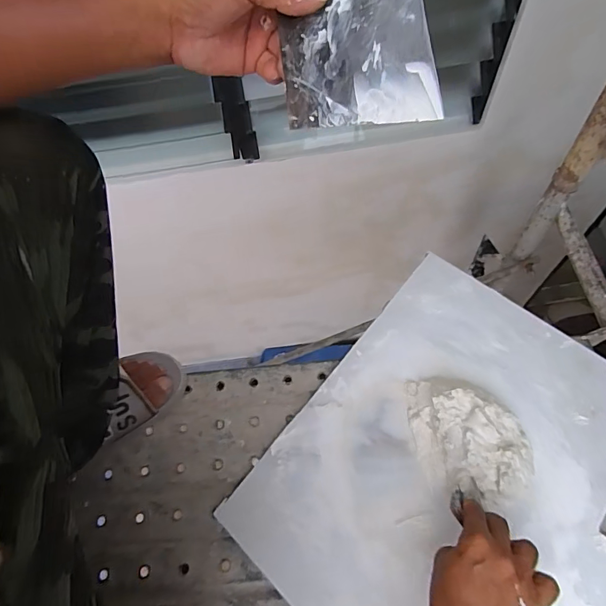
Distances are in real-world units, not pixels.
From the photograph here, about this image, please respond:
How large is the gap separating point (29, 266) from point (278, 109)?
890 millimetres

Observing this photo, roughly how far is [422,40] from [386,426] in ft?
1.579

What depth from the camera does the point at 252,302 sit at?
187.4 centimetres

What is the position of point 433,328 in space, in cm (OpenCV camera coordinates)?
(19.5, 3.3, 64.8)

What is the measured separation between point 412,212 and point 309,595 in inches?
43.85

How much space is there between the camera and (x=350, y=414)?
612mm

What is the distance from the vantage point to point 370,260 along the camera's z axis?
1753 mm

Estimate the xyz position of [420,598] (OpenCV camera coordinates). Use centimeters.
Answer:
(13.2, 32.2, 52.5)

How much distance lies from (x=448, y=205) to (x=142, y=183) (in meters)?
0.939

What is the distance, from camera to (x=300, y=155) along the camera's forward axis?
3.646 feet

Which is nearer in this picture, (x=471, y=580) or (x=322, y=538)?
(x=471, y=580)

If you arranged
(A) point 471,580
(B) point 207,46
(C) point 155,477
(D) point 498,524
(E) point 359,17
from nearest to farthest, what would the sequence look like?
1. (E) point 359,17
2. (B) point 207,46
3. (A) point 471,580
4. (D) point 498,524
5. (C) point 155,477

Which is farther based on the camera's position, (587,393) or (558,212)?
(558,212)

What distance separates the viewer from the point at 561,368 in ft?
1.988

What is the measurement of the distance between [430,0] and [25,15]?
796mm

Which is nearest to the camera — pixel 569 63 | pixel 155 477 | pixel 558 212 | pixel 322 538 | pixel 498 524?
pixel 498 524

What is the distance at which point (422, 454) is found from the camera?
577mm

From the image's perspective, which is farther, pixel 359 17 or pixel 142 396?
pixel 142 396

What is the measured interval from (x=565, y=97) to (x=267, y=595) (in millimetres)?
1293

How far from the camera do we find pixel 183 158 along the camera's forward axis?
106.8 cm

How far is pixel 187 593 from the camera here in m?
0.563

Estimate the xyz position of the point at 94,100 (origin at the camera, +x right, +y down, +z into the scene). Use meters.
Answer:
(-0.488, -0.478, 0.945)

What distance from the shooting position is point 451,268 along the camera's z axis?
672 millimetres
